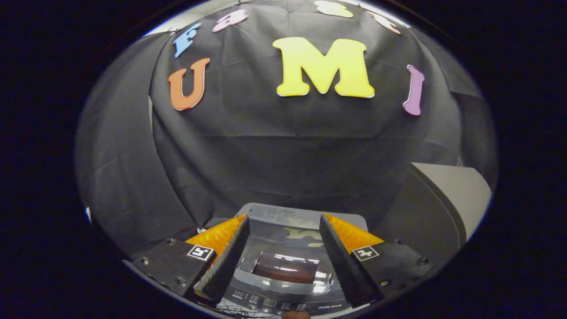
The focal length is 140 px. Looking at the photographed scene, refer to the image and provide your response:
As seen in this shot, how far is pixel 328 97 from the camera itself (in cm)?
44.4

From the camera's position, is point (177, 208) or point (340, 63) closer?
point (340, 63)

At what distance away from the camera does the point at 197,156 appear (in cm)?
69.1

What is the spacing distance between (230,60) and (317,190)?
784 mm

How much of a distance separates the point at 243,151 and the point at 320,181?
14.66 inches

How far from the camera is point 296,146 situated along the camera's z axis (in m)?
0.557

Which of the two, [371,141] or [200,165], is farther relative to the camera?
[200,165]

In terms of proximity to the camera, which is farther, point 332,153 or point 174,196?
point 174,196

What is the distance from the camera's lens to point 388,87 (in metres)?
0.362

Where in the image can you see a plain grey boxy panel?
(452,194)

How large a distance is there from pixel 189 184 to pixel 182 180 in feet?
0.205

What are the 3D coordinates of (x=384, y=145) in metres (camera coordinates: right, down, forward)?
(0.388, -0.076, 0.474)

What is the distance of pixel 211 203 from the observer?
0.889 metres

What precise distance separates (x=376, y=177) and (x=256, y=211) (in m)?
0.515

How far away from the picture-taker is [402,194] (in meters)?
0.527

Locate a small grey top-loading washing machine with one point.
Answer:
[284,266]

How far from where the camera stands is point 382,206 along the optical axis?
590 millimetres

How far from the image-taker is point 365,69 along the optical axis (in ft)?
1.151

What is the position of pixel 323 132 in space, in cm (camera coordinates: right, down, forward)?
(13.2, -12.3, 51.0)
